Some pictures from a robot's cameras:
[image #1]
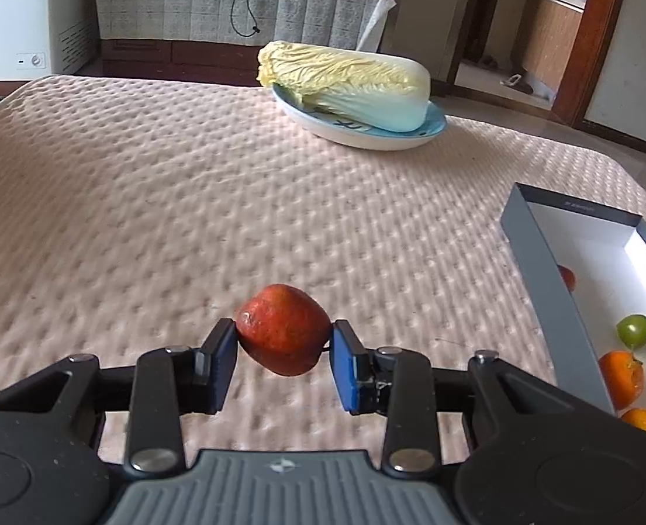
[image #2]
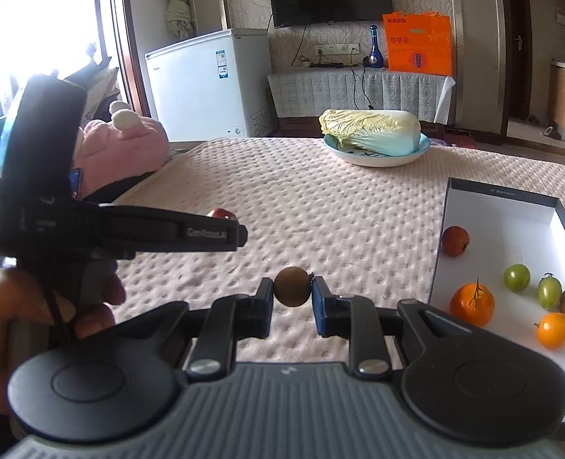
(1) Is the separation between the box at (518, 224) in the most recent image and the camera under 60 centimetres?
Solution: yes
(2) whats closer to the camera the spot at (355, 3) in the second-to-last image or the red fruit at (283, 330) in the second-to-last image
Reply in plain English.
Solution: Looks like the red fruit at (283, 330) in the second-to-last image.
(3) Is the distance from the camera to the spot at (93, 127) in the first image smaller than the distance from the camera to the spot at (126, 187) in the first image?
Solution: no
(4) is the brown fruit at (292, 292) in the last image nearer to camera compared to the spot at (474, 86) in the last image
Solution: yes
